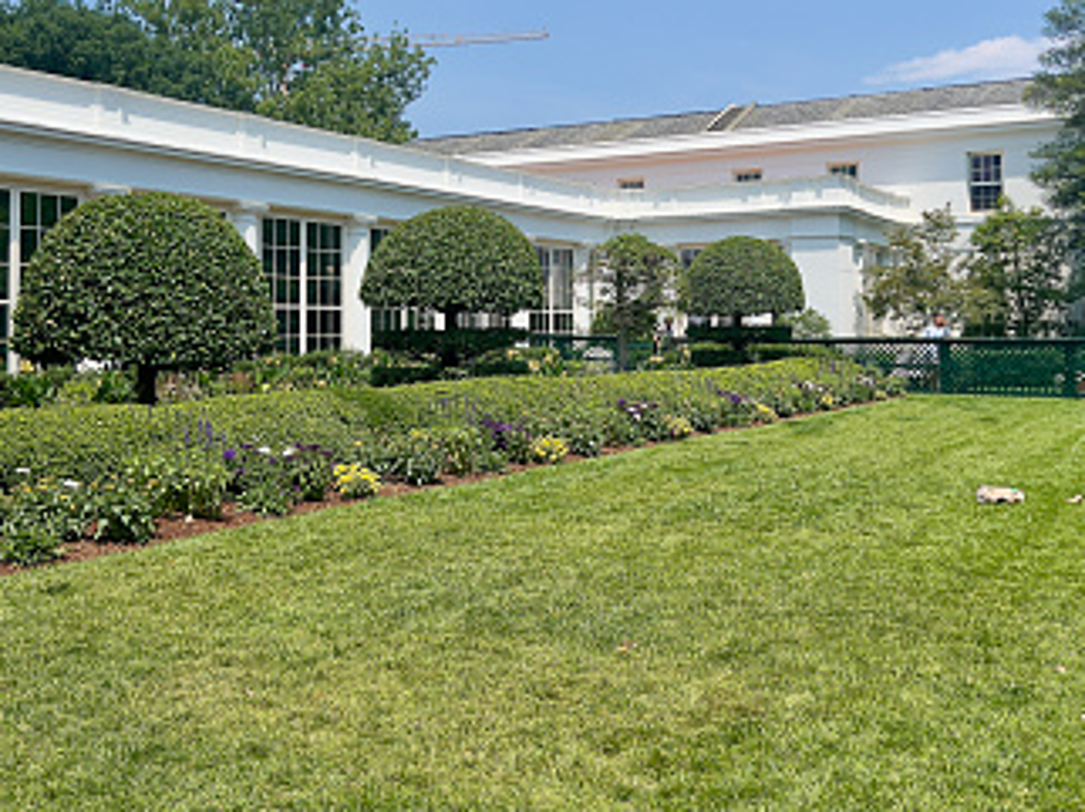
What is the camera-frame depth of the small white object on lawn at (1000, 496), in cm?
805.5
